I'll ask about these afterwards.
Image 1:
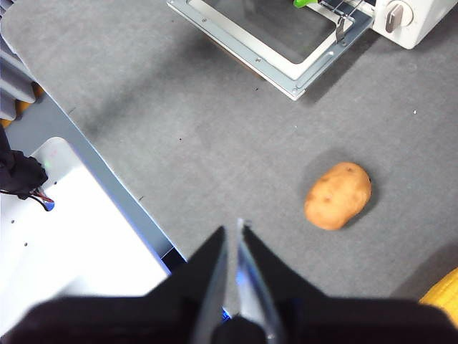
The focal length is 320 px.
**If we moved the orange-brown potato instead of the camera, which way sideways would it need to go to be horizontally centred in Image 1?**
left

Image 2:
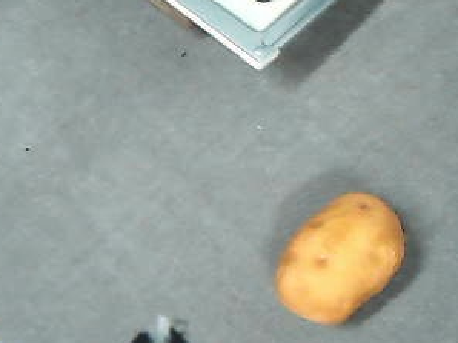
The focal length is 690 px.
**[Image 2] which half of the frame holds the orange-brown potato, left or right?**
right

